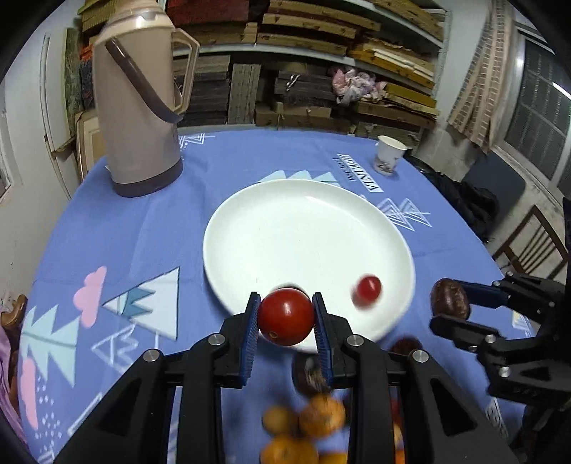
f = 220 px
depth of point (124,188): 0.31 m
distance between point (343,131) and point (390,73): 0.57 m
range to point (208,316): 0.21 m
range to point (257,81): 1.02 m
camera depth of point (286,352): 0.20 m
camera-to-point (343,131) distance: 1.31 m
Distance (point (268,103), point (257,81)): 0.30 m
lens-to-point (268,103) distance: 1.32 m
